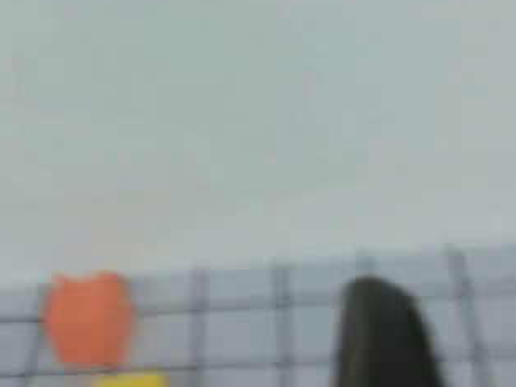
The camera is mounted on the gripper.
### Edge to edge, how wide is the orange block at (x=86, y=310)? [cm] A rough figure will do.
5 centimetres

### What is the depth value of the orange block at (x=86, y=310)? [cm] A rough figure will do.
57 centimetres

